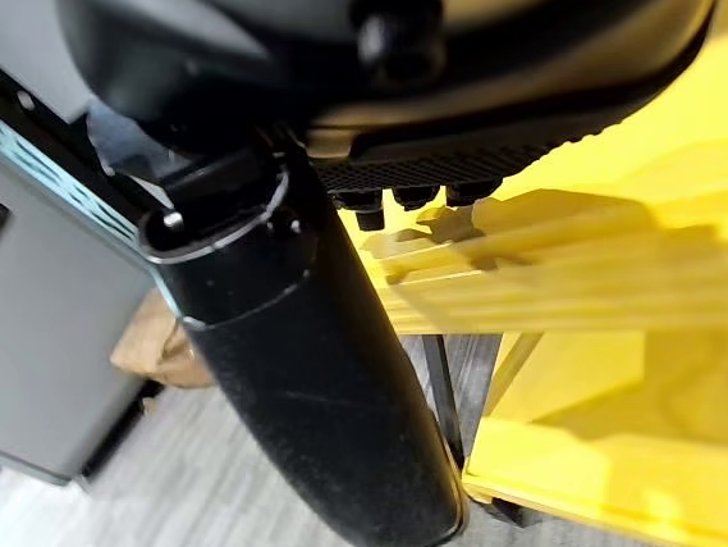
Prompt: How much farther off is pixel (655, 255) than pixel (406, 372)? Answer in centimetres. Tell me briefly.
Response: About 5.5 centimeters further away.

Prompt: What's the distance from my viewpoint to pixel (724, 149)? Answer in centimetres. Tell me briefly.
Response: Close to 12.8 centimeters.

Prompt: Find the distance between pixel (54, 146) and the camera. Answer in centimetres. Tell me briefly.
Response: Around 27.0 centimeters.

Prompt: Which lies at a shorter distance from the camera: pixel (567, 416) or pixel (719, 226)? Tell me briefly.
Response: That's pixel (719, 226).

Prompt: Could you work out the distance between pixel (406, 372) and pixel (170, 429)? Answer in centimetres. Tell me briefly.
Response: About 182.9 centimeters.

Prompt: What's the distance to pixel (170, 429) from the camera position? Answer in centimetres. Tell me briefly.
Response: Somewhere near 157.7 centimeters.

Prompt: What is the direct line distance between pixel (655, 255) and pixel (54, 146)? Answer in centimetres. Tell me briefly.
Response: Estimated: 35.0 centimeters.

